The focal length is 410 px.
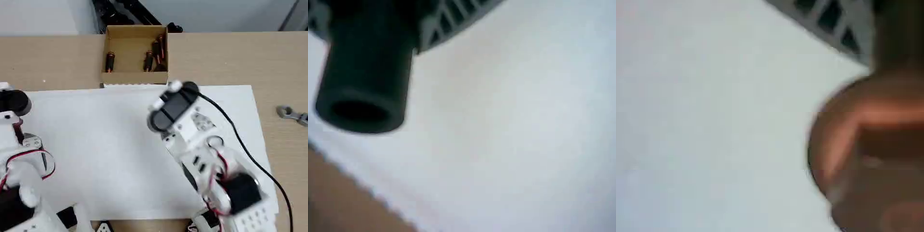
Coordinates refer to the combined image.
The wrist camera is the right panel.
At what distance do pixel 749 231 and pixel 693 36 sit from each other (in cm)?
16.2

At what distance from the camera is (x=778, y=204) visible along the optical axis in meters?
0.295

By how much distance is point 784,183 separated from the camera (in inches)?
11.75

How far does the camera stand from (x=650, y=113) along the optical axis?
0.331m

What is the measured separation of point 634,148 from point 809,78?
5.72 inches

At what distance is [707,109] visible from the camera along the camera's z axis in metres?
0.325

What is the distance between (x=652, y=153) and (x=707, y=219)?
67 mm

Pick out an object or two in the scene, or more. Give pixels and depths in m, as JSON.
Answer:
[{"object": "white paper sheet", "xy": [640, 195], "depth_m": 0.314}]

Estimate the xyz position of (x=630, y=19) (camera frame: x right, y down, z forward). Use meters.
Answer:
(-0.115, -0.079, 0.355)

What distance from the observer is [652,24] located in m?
0.351

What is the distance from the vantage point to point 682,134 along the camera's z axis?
0.322 m

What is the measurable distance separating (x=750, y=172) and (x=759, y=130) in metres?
0.033

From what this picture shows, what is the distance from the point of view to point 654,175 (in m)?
0.317

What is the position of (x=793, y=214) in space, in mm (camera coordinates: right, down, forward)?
(17, 71, 291)

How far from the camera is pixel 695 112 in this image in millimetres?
325
